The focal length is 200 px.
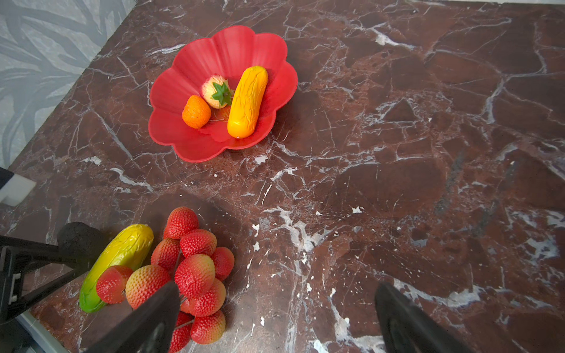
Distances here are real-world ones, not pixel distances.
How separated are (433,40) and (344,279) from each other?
15.12 inches

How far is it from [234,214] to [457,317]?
280 mm

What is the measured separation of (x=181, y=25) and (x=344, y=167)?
513 mm

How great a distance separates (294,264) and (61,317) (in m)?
0.36

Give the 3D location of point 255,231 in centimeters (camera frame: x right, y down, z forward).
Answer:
(-2.8, 7.2, 28.2)

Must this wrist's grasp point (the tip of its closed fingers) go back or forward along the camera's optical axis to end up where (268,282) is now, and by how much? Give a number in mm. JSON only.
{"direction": "forward", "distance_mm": 162}

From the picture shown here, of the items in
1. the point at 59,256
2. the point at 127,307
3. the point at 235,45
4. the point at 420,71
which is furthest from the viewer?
the point at 235,45

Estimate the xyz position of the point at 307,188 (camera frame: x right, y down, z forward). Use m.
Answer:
(0.046, 0.015, 0.288)

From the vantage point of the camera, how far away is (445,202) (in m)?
0.25

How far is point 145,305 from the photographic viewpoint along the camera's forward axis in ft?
0.25

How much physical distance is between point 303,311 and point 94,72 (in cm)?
67.7

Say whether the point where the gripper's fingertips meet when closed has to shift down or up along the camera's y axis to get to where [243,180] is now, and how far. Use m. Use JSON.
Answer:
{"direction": "up", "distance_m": 0.046}

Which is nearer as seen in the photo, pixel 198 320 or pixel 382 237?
pixel 198 320

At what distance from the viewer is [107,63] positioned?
49.9cm

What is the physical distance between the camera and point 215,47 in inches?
14.77

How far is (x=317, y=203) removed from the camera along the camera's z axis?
0.913ft

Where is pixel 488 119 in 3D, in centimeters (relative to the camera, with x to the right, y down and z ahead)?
(28.9, -7.4, 27.0)

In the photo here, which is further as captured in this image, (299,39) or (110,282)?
(299,39)

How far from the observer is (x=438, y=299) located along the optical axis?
0.22 m

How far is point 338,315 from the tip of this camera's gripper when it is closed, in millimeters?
183

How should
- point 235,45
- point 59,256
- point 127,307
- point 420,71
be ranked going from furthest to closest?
point 235,45 > point 420,71 > point 127,307 > point 59,256

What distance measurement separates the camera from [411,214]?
250mm

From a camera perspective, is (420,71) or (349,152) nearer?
(349,152)

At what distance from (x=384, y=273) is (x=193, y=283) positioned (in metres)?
0.21

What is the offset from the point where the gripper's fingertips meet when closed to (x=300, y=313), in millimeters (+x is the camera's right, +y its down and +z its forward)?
(31, 102, 144)

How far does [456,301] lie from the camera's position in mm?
214

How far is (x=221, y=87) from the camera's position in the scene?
12.96 inches
